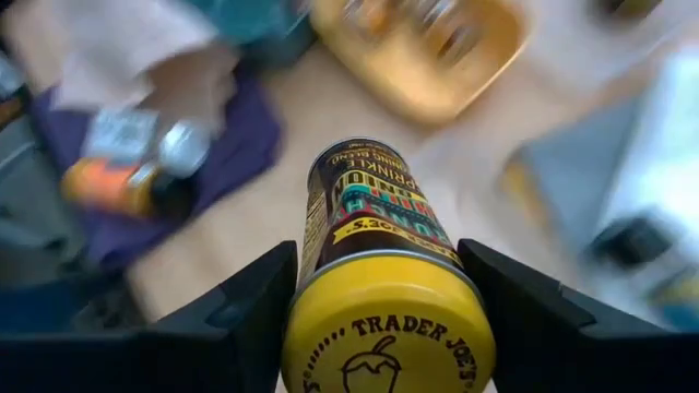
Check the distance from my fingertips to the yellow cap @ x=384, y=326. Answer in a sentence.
The distance separating the yellow cap @ x=384, y=326 from the fingertips is 4.0 cm.
